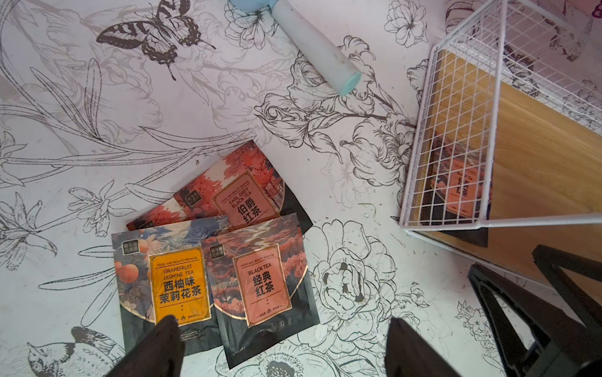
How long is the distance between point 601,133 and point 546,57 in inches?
4.71

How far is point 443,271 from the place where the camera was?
0.897 ft

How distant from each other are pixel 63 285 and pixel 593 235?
1.679ft

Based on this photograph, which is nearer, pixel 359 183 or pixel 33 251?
pixel 33 251

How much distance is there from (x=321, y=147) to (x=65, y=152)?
8.04 inches

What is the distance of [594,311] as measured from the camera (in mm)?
189

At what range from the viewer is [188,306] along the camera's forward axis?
0.194 metres

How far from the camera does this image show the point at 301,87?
25.6 cm

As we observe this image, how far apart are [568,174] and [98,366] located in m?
0.488

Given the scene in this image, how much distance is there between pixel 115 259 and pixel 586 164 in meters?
0.498

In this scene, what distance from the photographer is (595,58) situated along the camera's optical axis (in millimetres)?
403

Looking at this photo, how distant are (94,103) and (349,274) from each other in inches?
9.75

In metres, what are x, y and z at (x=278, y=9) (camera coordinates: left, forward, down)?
(0.022, 0.246, -0.157)

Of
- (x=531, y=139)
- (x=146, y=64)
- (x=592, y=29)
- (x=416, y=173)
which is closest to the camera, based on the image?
(x=146, y=64)

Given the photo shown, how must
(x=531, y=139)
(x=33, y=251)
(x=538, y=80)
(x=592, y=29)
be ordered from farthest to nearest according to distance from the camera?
(x=592, y=29) > (x=538, y=80) > (x=531, y=139) > (x=33, y=251)

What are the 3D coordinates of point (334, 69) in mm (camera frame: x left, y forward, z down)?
(-28, 233, -97)

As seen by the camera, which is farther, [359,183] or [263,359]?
[359,183]

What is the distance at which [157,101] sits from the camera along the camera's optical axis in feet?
0.704

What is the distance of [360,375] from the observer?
0.235 meters

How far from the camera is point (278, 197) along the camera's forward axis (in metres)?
0.230

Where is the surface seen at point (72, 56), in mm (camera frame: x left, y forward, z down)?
(182, 199, -98)

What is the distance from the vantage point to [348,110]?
26.8 centimetres

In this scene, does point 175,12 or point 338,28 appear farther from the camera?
point 338,28
